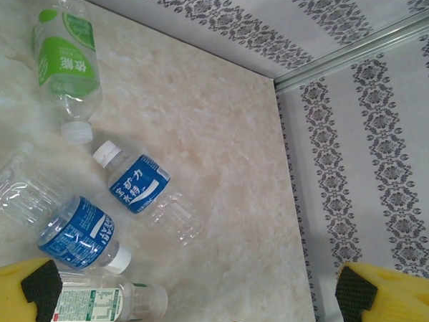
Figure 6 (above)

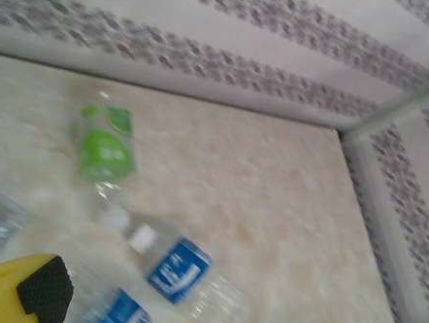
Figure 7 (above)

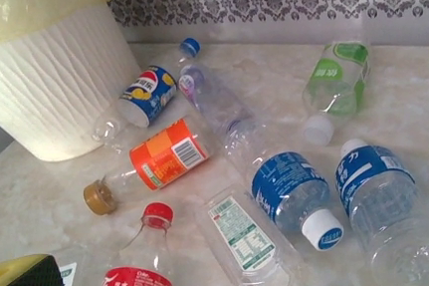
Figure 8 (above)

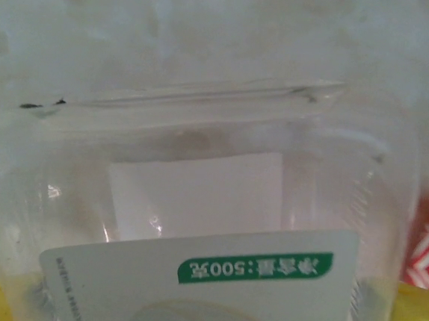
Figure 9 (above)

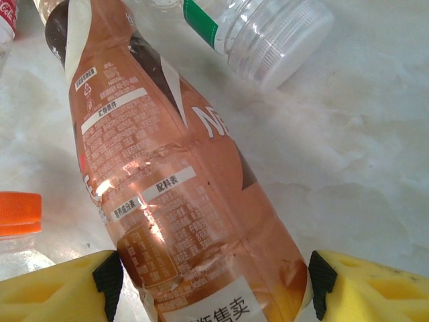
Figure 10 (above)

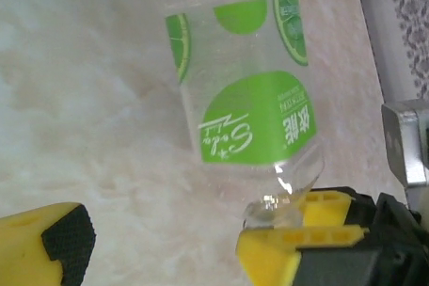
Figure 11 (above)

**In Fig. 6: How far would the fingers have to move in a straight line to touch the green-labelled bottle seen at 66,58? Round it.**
0.28 m

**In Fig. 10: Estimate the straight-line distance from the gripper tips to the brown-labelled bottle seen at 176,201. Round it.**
0.03 m

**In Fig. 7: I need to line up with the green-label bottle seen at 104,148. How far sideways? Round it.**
0.17 m to the left

